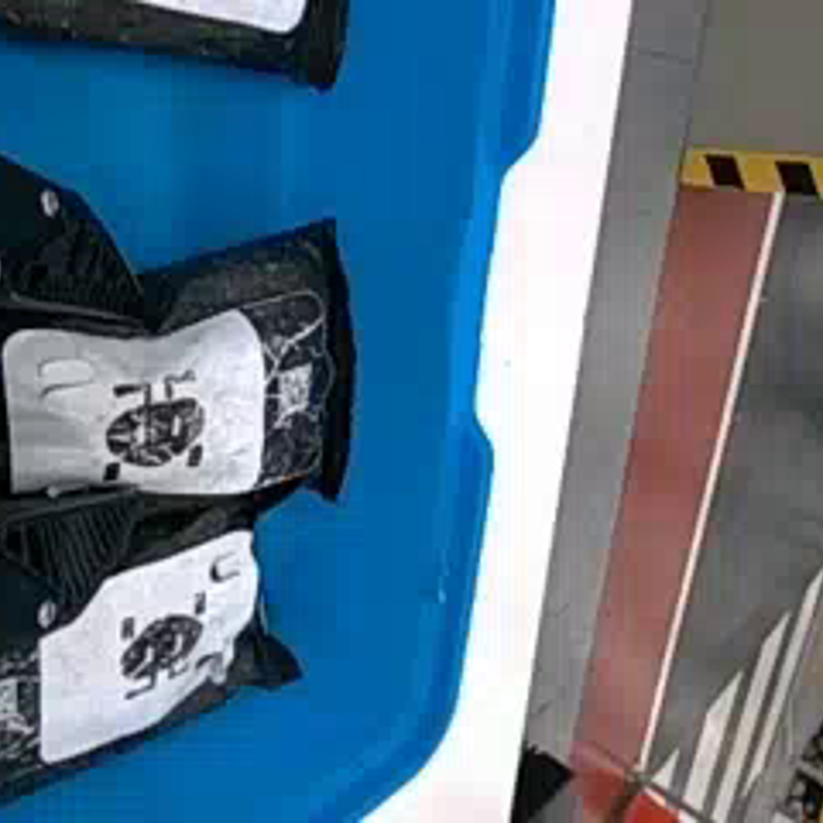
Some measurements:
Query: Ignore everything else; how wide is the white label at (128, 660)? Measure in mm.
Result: 67 mm
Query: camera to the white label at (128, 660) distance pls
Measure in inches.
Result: 8.1 in
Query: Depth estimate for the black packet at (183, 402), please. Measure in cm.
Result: 19.5 cm
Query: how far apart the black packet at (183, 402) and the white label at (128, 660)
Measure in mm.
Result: 75 mm
